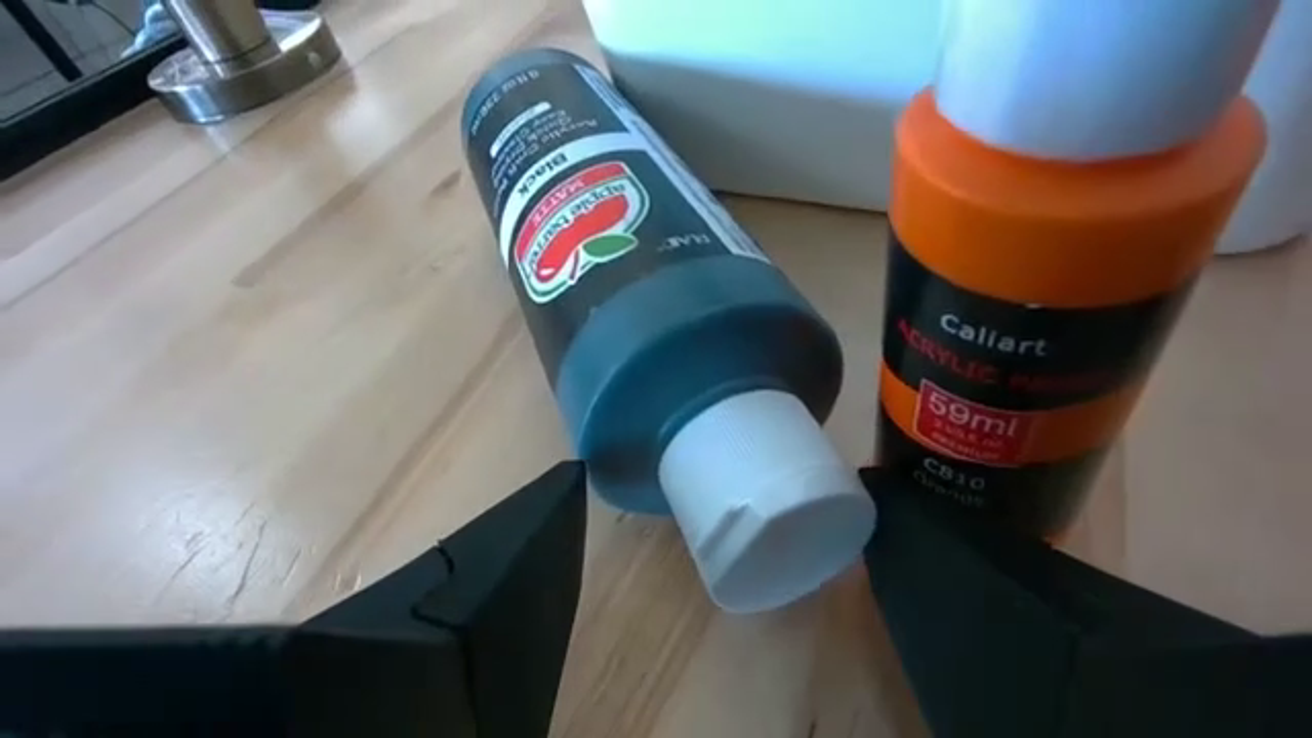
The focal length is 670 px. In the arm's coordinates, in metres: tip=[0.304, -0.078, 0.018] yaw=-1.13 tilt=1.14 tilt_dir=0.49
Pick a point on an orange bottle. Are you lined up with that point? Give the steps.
Orange bottle: at (1046, 308)
Going straight down, the gripper lands at: (723, 490)
Gap right in the image ≈ 0.034 m
Gap up in the image ≈ -0.012 m (measured parallel to the ground, though from here the point appears above the landing spot)
Image right, in the arm's axes = (cos(yaw), sin(yaw)) = (cos(-1.13), sin(-1.13)) = (0.427, -0.904)
Image up, in the arm's axes = (-sin(yaw), cos(yaw)) = (0.904, 0.427)
Move = gap right × image right + gap up × image up = 0.034 × (0.427, -0.904) + (-0.012) × (0.904, 0.427) = (0.004, -0.036) m
New position = tip + move = (0.304, -0.078) + (0.004, -0.036) = (0.308, -0.114) m
Distance to move = √(0.004² + (-0.036)²) = 0.036 m
Lined up (within 0.02 m)? 0.036 ≥ 0.02, so no
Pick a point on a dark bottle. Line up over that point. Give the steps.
Dark bottle: at (616, 267)
Going straight down, the gripper lands at: (723, 490)
Gap right in the image ≈ -0.014 m
Gap up in the image ≈ 0.023 m
Image right, in the arm's axes = (cos(yaw), sin(yaw)) = (cos(-1.13), sin(-1.13)) = (0.427, -0.904)
Image up, in the arm's axes = (-sin(yaw), cos(yaw)) = (0.904, 0.427)
Move = gap right × image right + gap up × image up = -0.014 × (0.427, -0.904) + 0.023 × (0.904, 0.427) = (0.015, 0.022) m
New position = tip + move = (0.304, -0.078) + (0.015, 0.022) = (0.319, -0.056) m
Distance to move = √(0.015² + 0.022²) = 0.027 m
Already lined up (within 0.02 m)? 0.027 ≥ 0.02, so no
